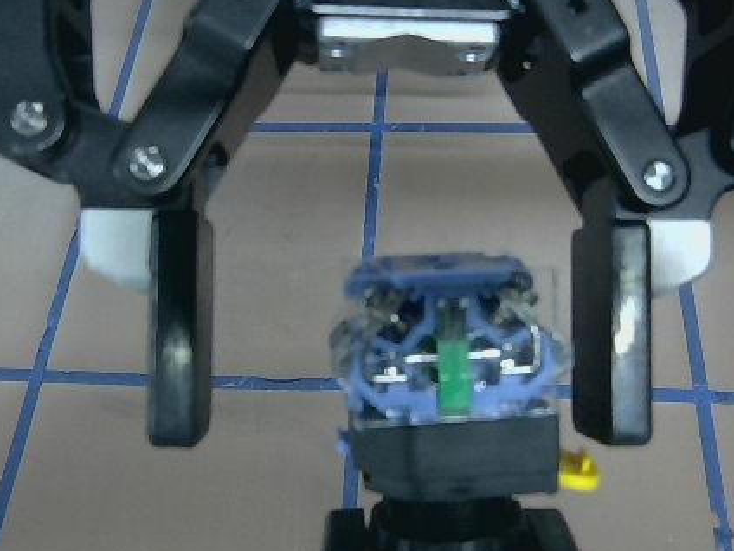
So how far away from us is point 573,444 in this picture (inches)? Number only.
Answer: 21.5
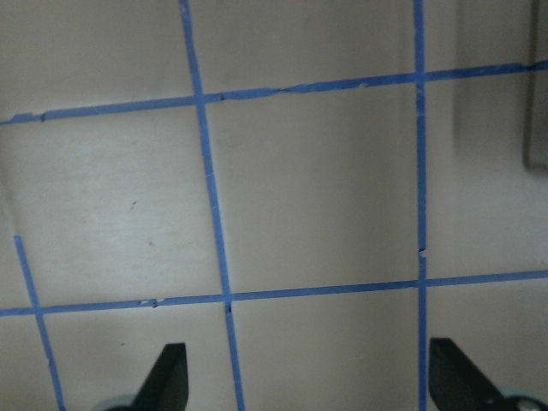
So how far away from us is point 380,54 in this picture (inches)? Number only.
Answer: 16.5
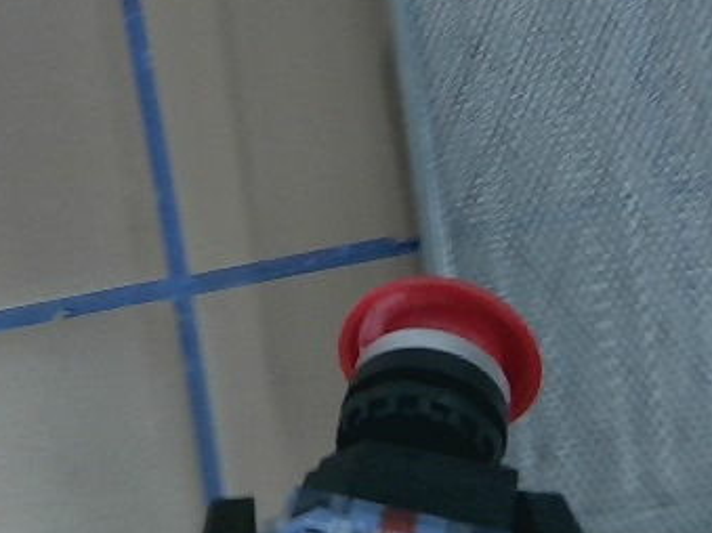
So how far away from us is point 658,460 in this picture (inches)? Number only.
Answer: 18.2
